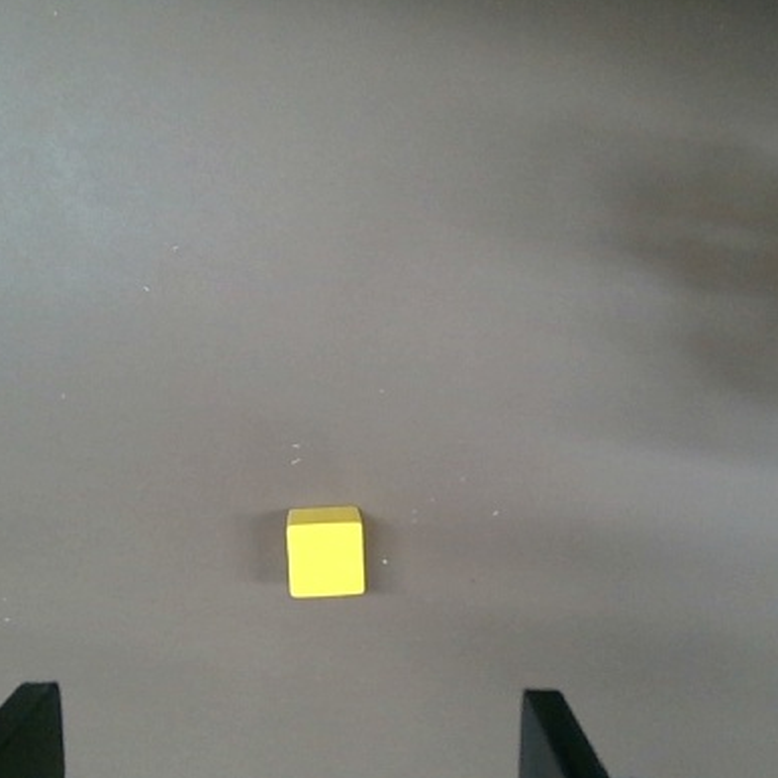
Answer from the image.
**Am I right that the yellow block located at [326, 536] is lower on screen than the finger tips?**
No

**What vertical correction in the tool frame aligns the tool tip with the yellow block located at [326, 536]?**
5.6 cm down

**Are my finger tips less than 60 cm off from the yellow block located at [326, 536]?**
Yes

